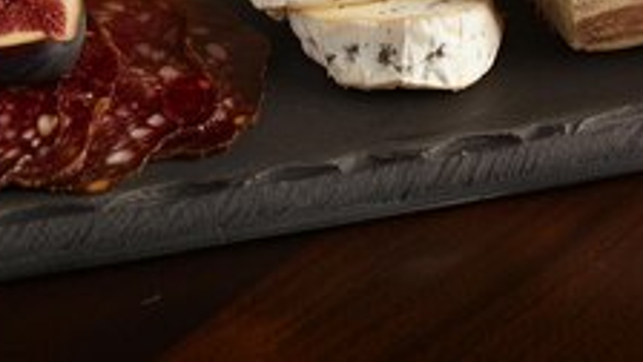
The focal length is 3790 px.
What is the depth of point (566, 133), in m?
0.987
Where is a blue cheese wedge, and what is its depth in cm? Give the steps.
Location: (406, 35)
Edges: (302, 44), (500, 30)
Span in pixels = sqrt((500 - 302)**2 + (44 - 30)**2) = 198 px
Actual span ~ 5.2 cm
Depth = focal length * actual span / span in pixels = 3790 * 5.2 / 198 = 99.5 cm
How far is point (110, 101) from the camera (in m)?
0.975
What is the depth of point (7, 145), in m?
0.960
